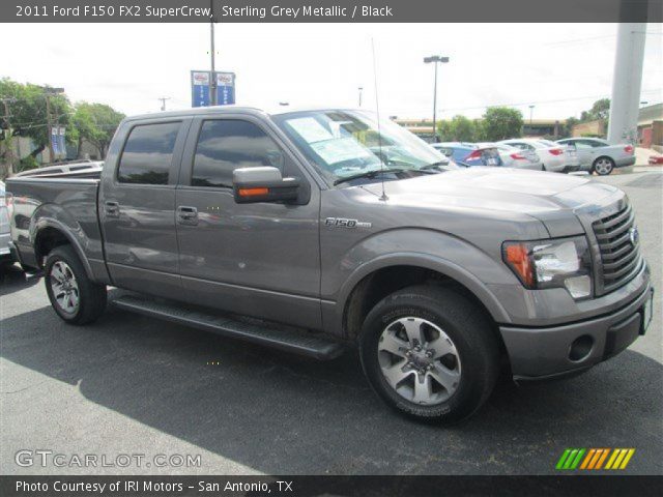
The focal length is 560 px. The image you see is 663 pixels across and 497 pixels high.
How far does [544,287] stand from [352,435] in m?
1.39

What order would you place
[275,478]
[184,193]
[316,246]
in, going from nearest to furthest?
[275,478] < [316,246] < [184,193]

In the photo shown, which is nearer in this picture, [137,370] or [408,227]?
[408,227]

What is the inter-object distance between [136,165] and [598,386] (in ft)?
12.8

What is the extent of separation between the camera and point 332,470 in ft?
9.70

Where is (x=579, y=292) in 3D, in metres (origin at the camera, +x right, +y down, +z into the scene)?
(1.30, 0.23, 2.92)

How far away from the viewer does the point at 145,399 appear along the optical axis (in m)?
3.88

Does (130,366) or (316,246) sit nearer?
(316,246)

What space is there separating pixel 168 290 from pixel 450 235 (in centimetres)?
251

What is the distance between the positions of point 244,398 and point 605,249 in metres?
2.46

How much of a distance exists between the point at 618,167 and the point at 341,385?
68.9 ft

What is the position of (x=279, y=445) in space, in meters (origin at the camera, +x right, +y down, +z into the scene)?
(-0.30, 1.14, 3.21)

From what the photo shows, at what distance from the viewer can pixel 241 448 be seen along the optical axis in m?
3.20

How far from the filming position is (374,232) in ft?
10.9

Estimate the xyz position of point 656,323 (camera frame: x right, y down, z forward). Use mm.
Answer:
(2742, 634, 4699)

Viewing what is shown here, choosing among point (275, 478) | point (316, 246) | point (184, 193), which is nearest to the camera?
point (275, 478)

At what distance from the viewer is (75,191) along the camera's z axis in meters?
5.15

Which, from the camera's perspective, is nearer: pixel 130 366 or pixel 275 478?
pixel 275 478

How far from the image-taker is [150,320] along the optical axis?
5.71 metres

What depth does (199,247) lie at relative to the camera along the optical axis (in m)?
4.18

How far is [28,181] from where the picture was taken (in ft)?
18.5

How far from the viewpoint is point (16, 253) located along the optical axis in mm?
6152

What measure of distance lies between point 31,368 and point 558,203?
13.7 feet
